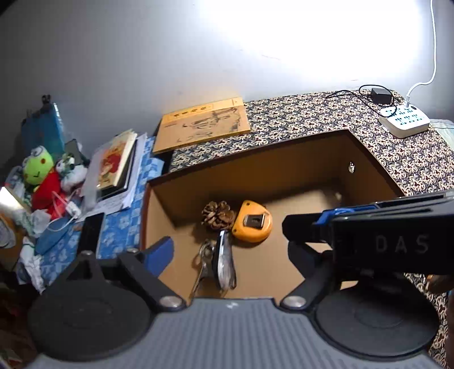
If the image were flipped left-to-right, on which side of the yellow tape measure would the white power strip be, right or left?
left
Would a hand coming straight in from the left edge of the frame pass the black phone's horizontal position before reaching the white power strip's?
yes
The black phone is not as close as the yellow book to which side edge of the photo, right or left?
right
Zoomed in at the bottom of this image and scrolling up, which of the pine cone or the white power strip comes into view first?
the pine cone
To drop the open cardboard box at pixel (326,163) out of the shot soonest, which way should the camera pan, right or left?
left
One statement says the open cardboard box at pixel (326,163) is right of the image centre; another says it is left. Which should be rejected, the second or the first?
the second
